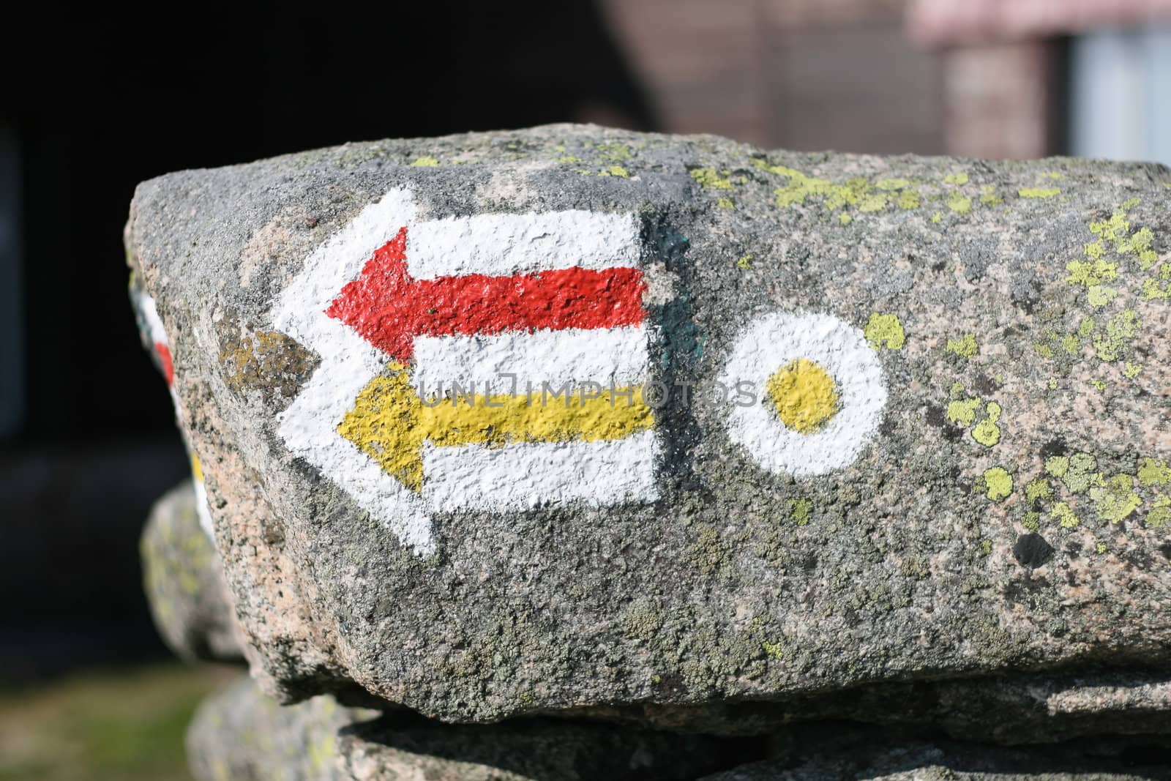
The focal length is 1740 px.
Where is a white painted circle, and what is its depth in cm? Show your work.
Pixel: (835, 361)
Edge pixels: (794, 314), (815, 473)
Span in the image = √((815 − 794)² + (473 − 314)²) = 160 px
Physical span ≈ 10.0 cm
Distance = focal length × physical span ÷ span in the image = 1740 × 10.0 ÷ 160 = 108.8 cm
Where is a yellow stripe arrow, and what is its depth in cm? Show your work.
Pixel: (480, 421)
Edge pixels: (337, 427), (651, 413)
Span in the image = √((651 − 337)² + (427 − 413)²) = 314 px
Physical span ≈ 19.3 cm
Distance = focal length × physical span ÷ span in the image = 1740 × 19.3 ÷ 314 = 106.9 cm
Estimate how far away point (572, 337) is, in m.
1.074
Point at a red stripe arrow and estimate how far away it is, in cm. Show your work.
Pixel: (480, 300)
Edge pixels: (326, 309), (642, 298)
Span in the image = √((642 − 326)² + (309 − 298)²) = 316 px
Physical span ≈ 19.5 cm
Distance = focal length × physical span ÷ span in the image = 1740 × 19.5 ÷ 316 = 107.4 cm
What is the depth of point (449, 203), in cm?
108.6
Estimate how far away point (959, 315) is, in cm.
108.2
